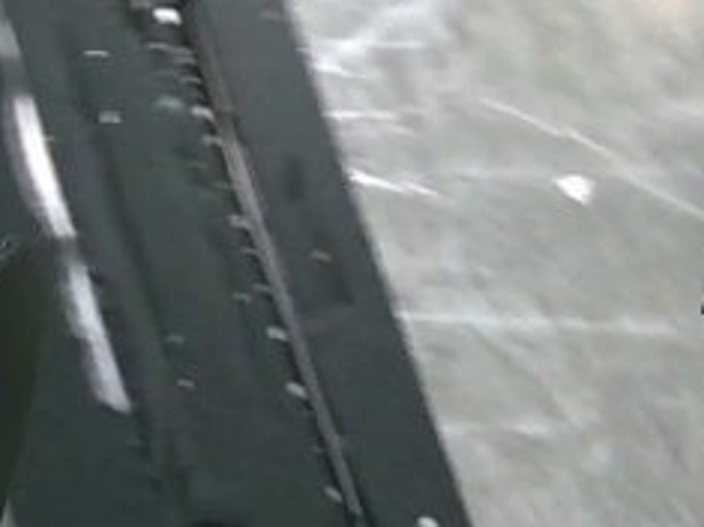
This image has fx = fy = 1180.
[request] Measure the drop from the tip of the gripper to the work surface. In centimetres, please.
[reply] around 26.0 centimeters
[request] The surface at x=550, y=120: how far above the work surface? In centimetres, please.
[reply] around 0.0 centimeters
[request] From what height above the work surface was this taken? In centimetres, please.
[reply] around 40.8 centimeters
